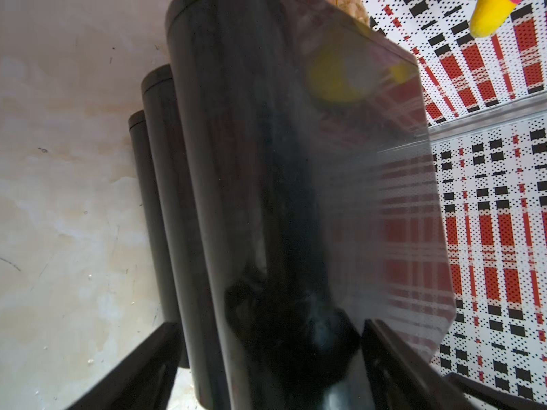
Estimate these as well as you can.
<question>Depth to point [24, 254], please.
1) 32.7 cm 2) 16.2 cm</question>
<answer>2)</answer>
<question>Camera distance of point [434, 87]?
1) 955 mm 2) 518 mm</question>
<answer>2)</answer>
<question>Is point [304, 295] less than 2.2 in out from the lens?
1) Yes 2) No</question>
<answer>2)</answer>
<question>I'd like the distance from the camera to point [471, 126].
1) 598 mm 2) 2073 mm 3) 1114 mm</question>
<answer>1)</answer>
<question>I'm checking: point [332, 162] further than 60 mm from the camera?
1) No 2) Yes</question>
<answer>2)</answer>
